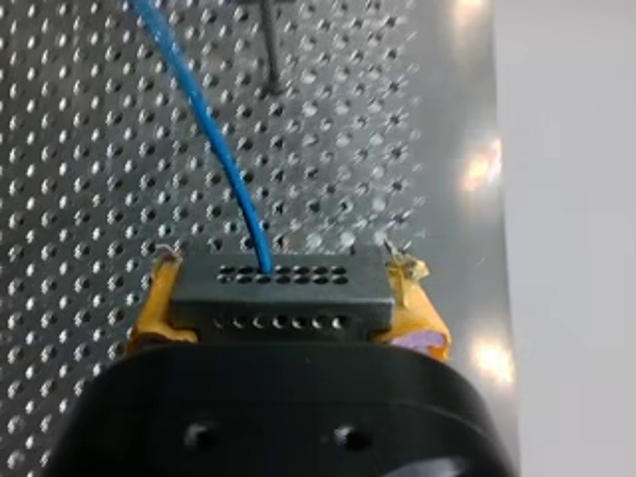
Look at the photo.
Input: Determine whether the spot at [219, 360] is located at a distance greater than 17cm from the camera.
Output: no
Input: How much distance separates the camera from the spot at [120, 173] in centimetres? Tell me briefly.
Output: Roughly 35.7cm from the viewpoint.
Input: How far back from the lens is the spot at [305, 420] in centimetres? Tell me briefly.
Output: 7.4cm from the camera.
Input: Find the distance between the spot at [438, 86] and the camera. Measure in centimetres. Answer in a sentence.
Output: I'd estimate 36.9cm.
Input: Range to the spot at [275, 205] in centimetres? Answer in a sentence.
Output: The camera is 36.0cm from the spot at [275, 205].
